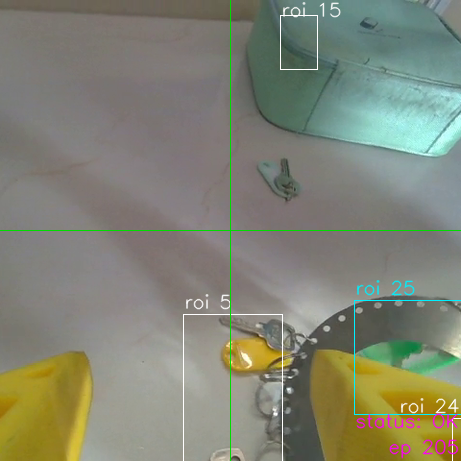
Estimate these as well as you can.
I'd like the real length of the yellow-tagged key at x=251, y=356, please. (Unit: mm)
About 47 mm.
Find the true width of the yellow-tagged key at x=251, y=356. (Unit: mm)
I'd say 23 mm.
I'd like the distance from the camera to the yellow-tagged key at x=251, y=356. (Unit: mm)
The depth is 247 mm.
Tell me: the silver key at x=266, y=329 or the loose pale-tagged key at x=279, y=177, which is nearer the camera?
It looks like the silver key is nearer.
